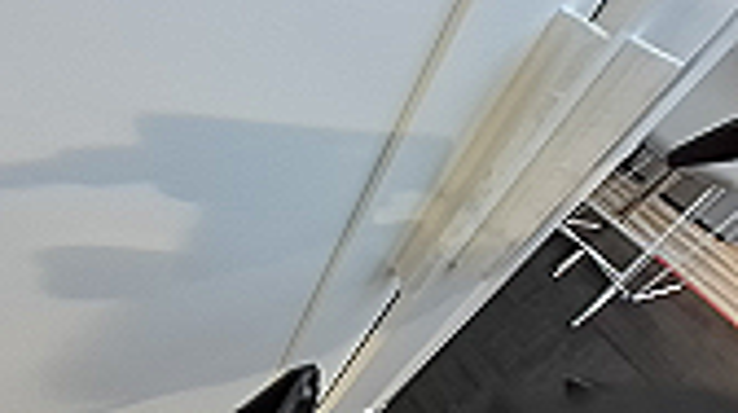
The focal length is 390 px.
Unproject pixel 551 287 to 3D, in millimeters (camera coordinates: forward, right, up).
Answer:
(1853, 885, -332)

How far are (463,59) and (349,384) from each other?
0.504 metres

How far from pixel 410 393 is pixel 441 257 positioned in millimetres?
1109

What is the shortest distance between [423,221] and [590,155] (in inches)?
4.56

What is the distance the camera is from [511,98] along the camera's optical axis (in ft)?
0.699

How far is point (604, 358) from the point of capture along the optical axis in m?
1.634

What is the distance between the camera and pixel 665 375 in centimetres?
167.4

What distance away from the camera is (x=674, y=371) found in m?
1.713

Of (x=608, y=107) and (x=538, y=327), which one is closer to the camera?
(x=608, y=107)

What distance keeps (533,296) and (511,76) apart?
1.754 metres

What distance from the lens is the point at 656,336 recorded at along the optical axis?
184.5 cm

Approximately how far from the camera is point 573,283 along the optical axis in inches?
75.96

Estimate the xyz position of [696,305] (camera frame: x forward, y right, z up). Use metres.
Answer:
(2.145, 1.824, -0.483)

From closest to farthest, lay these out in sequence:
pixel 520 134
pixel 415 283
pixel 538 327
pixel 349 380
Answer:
pixel 520 134 → pixel 415 283 → pixel 349 380 → pixel 538 327

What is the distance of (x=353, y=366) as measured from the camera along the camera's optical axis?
501 mm

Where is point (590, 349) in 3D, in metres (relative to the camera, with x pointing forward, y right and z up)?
(1.642, 0.951, -0.553)

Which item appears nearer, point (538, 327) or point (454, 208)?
point (454, 208)

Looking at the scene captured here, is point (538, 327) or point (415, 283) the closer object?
point (415, 283)

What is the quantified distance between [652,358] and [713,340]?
54.5cm

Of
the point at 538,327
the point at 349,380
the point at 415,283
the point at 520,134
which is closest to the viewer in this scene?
the point at 520,134

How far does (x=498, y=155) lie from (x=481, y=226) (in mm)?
102

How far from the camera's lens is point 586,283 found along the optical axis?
1965mm

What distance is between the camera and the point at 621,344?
67.96 inches
